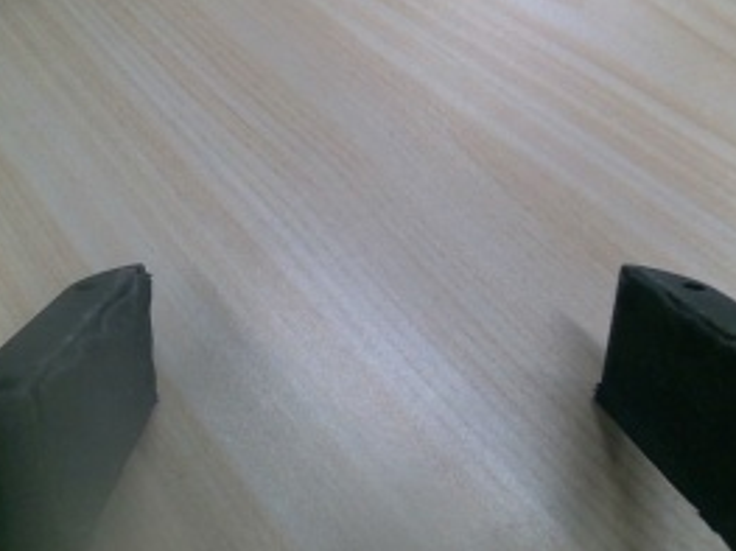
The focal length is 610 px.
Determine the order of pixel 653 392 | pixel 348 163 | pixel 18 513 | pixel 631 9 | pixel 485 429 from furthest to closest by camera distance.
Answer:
pixel 631 9
pixel 348 163
pixel 485 429
pixel 653 392
pixel 18 513

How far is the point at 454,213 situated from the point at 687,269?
4.4 centimetres

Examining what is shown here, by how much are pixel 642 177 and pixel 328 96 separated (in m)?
0.068

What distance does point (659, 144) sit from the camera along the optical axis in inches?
5.24

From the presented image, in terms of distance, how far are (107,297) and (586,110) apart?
0.357ft

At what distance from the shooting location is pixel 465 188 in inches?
4.90

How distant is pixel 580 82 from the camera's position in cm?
14.1

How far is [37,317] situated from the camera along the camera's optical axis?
7.0cm

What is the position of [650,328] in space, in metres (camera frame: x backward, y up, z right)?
(-0.081, -0.007, 0.036)

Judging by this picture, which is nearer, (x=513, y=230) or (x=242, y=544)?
(x=242, y=544)

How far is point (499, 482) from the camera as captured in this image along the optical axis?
98 millimetres

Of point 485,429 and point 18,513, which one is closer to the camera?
point 18,513

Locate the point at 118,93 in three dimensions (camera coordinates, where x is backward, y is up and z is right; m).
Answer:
(-0.132, 0.041, -0.056)

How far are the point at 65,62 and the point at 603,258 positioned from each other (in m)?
0.125

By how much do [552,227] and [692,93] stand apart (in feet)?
0.172

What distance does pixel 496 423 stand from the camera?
0.336 feet

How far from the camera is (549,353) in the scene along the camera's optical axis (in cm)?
10.9

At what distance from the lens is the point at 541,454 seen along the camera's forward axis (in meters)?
0.100

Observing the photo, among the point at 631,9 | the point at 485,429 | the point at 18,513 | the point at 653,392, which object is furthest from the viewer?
the point at 631,9

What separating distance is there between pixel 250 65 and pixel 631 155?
0.281 feet

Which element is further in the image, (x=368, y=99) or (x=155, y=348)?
(x=368, y=99)

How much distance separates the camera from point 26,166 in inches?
4.77

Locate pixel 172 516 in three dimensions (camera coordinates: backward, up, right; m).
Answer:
(-0.092, -0.037, -0.030)
